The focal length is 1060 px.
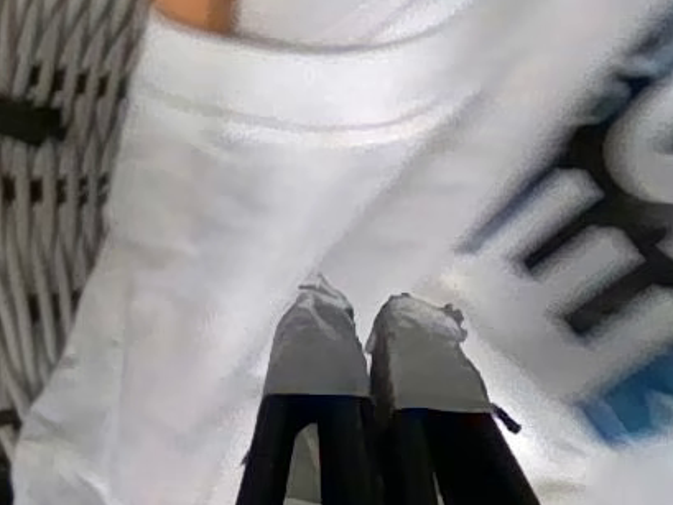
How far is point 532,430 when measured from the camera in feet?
0.779

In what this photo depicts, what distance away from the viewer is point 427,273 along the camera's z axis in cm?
24.8

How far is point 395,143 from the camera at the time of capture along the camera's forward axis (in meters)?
0.255

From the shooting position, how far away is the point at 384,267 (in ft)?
0.829

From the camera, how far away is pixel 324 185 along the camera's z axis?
26.8 centimetres

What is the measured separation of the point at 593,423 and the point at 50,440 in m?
0.175

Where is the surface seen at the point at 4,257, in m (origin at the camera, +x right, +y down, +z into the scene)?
(-0.112, 0.001, 0.352)

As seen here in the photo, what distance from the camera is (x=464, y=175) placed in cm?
24.5

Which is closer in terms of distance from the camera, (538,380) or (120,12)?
(538,380)

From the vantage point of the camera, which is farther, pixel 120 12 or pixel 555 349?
pixel 120 12

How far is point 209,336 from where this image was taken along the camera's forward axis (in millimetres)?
289

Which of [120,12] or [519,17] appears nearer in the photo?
[519,17]

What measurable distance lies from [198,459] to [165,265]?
5.4 cm

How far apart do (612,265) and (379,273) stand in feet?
0.176

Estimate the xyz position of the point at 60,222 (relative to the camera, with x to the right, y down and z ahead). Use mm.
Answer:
(-95, -10, 361)

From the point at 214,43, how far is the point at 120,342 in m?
0.090

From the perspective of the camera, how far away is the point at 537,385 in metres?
0.236

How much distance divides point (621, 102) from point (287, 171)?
0.085 m

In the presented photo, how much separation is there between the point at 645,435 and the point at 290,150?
4.35 inches

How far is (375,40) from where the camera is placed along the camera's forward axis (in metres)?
0.263

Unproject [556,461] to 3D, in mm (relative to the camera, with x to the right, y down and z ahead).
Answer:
(49, 46, 235)
